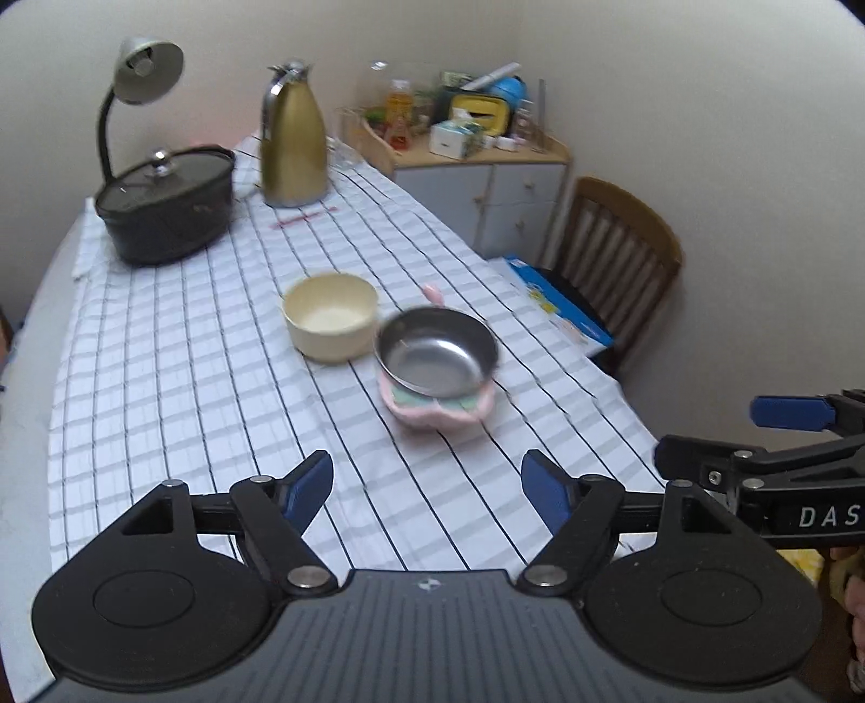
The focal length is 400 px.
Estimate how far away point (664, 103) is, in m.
0.720
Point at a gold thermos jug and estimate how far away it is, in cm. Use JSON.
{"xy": [292, 125], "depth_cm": 60.3}
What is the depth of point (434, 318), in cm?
43.7
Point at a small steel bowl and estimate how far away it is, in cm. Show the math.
Position in the image: (437, 352)
Edges: (378, 333), (494, 369)
Size in pixels = sqrt((494 - 378)^2 + (369 - 333)^2) = 121 px
Physical size: about 12.2 cm
Distance = focal length * physical size / size in pixels = 400 * 12.2 / 121 = 40.3 cm
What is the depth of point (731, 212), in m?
0.691
